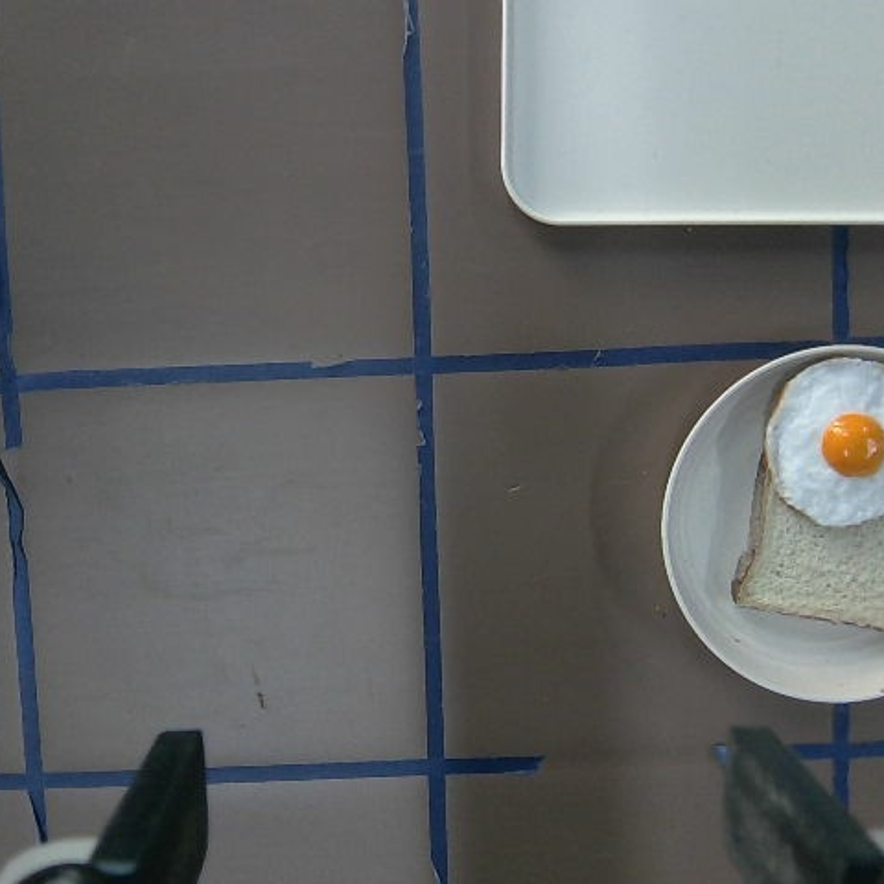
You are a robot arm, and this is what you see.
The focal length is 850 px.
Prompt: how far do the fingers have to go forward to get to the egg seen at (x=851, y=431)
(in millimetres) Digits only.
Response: 302

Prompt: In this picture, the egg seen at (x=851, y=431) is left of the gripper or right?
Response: right

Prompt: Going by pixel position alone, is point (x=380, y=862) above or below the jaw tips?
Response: below

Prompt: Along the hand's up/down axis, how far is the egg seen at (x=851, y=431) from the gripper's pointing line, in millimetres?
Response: up: 33

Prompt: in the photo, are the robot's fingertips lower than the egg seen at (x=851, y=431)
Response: yes

